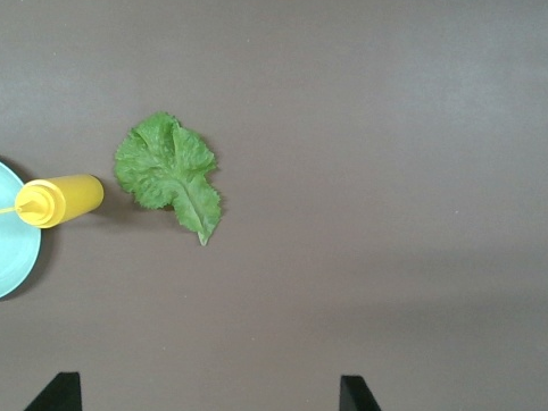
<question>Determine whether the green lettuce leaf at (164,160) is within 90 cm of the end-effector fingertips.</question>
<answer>Yes</answer>
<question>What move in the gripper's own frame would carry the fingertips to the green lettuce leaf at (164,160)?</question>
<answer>Left: 8.4 cm; up: 9.5 cm; forward: 39.6 cm</answer>
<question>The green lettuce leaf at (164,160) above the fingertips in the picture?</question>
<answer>Yes</answer>
